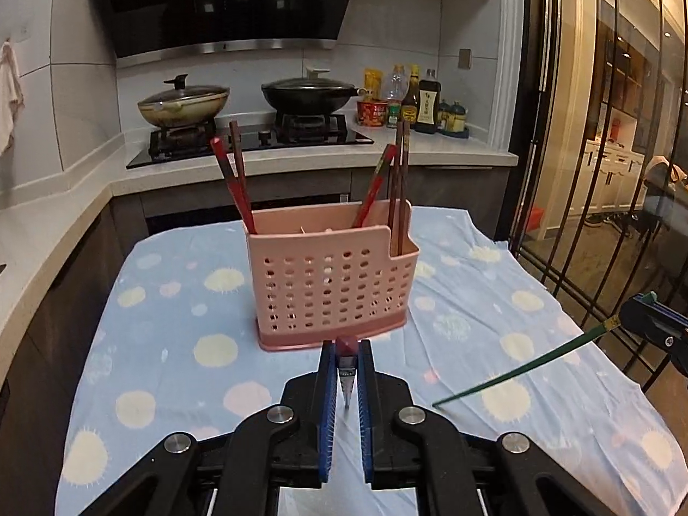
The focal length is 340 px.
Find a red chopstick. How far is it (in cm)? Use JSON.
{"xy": [235, 189], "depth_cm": 25.3}
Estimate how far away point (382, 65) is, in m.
1.32
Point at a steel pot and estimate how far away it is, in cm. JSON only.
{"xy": [183, 106], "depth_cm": 83.7}
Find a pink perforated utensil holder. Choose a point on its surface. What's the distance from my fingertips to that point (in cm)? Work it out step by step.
Where the fingertips would meet: pixel (345, 349), depth ≈ 13.1 cm
Pink perforated utensil holder: pixel (325, 278), depth ≈ 33.6 cm
Ahead = object depth - fingertip depth = 33.6 - 13.1 = 20.5 cm
Right of the fingertips ≈ -2.0 cm
Down from the fingertips ≈ -1.9 cm
Distance = √(ahead² + right² + down²) = √(20.5² + (-2.0)² + (-1.9)²) = 20.7 cm
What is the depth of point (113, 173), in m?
0.76
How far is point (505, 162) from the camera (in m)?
1.08
